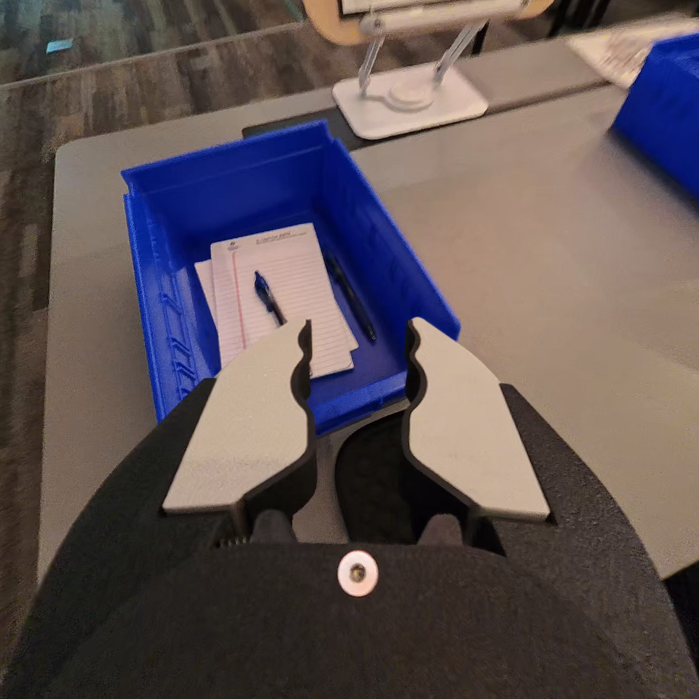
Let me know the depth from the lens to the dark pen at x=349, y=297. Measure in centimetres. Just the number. 36.1
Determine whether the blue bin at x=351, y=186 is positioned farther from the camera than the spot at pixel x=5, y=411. No
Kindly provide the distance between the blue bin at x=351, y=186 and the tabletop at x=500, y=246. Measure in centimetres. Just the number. 19.8
